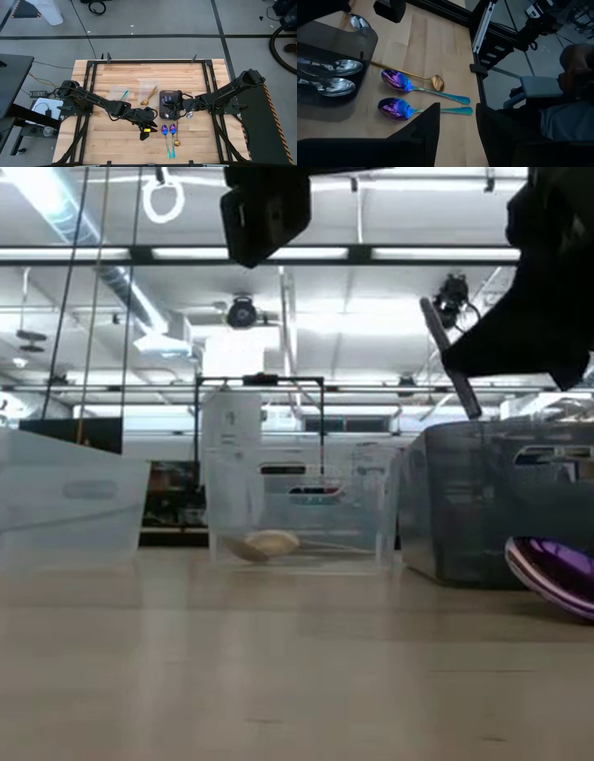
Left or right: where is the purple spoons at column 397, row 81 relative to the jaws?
Left.
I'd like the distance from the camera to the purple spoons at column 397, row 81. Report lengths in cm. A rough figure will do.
27 centimetres.
